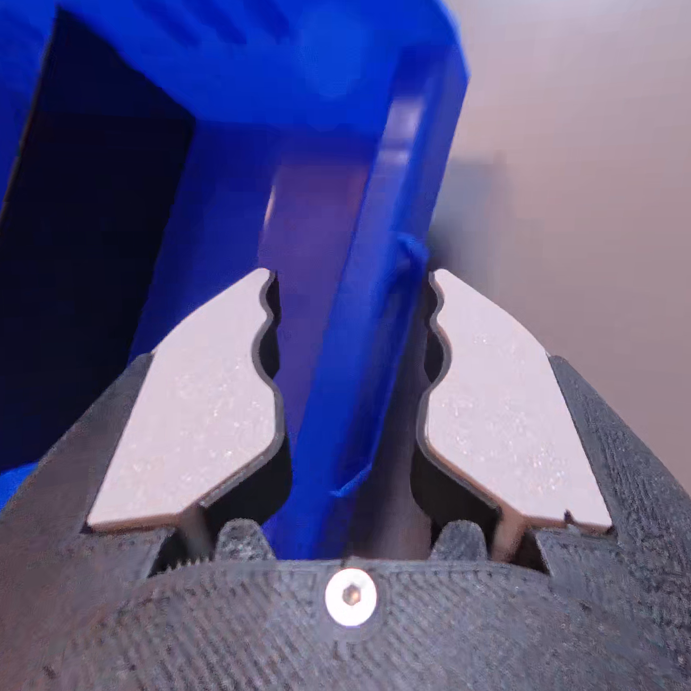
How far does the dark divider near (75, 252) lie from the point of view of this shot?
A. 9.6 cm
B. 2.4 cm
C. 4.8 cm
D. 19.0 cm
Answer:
D
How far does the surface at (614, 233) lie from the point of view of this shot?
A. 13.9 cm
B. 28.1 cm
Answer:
A
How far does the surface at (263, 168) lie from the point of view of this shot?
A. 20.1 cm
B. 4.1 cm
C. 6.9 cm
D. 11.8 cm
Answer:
A
